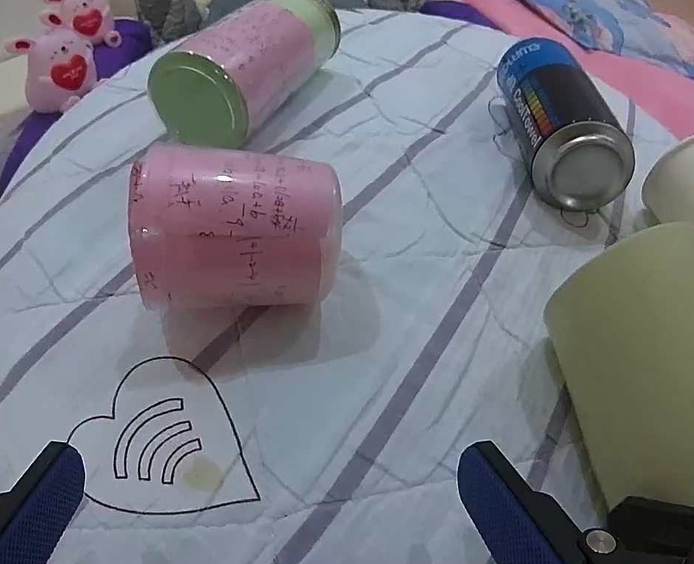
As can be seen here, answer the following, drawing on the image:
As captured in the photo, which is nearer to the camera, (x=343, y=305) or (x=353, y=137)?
(x=343, y=305)

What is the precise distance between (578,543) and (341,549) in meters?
0.08

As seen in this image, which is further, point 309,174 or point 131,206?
point 309,174

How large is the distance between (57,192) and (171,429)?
16.6cm

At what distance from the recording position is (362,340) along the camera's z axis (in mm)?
177

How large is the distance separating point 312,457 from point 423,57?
0.33m

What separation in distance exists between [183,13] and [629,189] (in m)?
0.90

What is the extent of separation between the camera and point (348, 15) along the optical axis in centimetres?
40.6

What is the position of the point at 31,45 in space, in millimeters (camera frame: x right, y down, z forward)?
(-411, -342, 450)

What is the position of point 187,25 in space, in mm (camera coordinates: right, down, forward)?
(-303, -537, 785)

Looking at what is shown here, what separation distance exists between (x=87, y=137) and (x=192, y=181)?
175 millimetres

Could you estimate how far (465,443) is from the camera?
6.07 inches

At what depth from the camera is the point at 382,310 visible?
187mm

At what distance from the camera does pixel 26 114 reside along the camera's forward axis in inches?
28.71

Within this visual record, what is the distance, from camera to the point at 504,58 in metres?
0.28

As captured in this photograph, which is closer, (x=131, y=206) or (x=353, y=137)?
(x=131, y=206)

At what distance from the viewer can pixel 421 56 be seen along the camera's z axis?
1.151 feet

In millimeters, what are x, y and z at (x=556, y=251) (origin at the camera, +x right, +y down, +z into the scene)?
(112, -17, 223)

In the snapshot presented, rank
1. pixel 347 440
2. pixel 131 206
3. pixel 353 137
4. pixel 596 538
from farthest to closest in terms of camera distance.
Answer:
1. pixel 353 137
2. pixel 347 440
3. pixel 131 206
4. pixel 596 538

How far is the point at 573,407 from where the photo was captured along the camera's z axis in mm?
168

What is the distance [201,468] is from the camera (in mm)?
138

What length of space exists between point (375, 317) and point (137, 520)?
0.12 m

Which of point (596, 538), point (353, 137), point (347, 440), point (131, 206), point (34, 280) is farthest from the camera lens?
point (353, 137)
